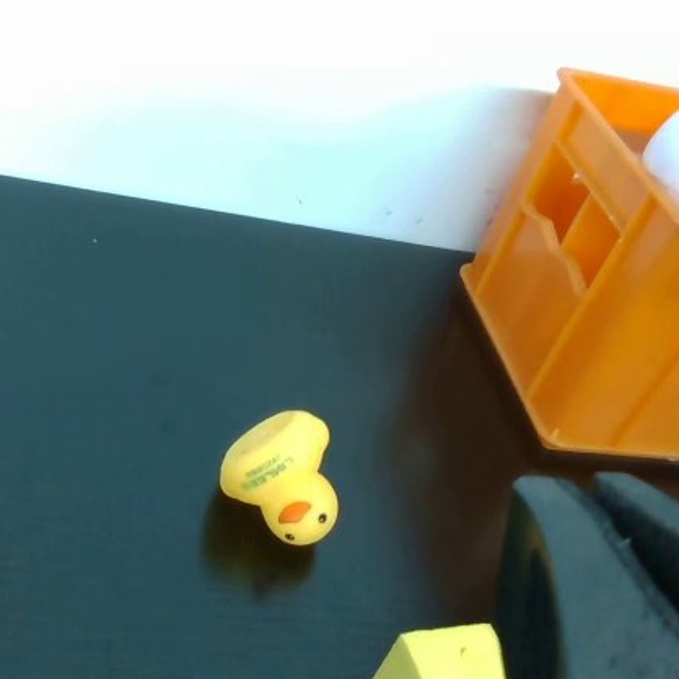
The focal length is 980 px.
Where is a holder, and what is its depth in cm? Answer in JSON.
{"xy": [613, 321], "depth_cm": 43.6}
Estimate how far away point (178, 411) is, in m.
0.448
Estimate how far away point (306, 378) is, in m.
0.486
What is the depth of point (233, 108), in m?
0.545
